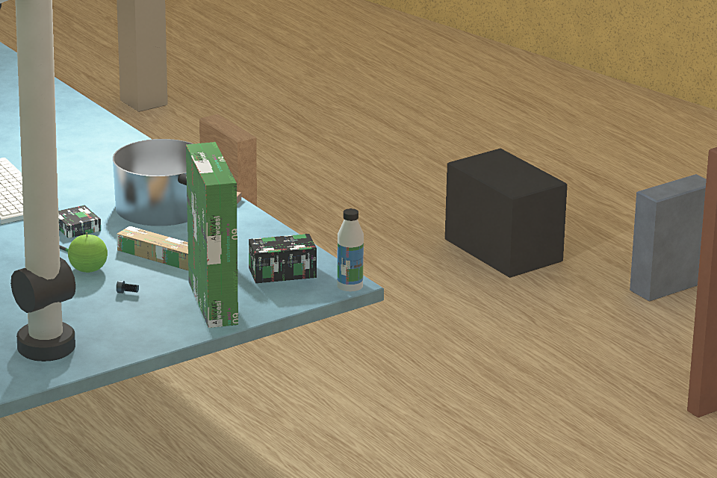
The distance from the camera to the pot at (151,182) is 16 feet.
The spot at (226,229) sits 14 feet from the camera.
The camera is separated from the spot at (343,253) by 15 feet.
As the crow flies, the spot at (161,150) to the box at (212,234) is 2 feet.
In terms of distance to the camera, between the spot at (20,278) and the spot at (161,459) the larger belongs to the spot at (161,459).
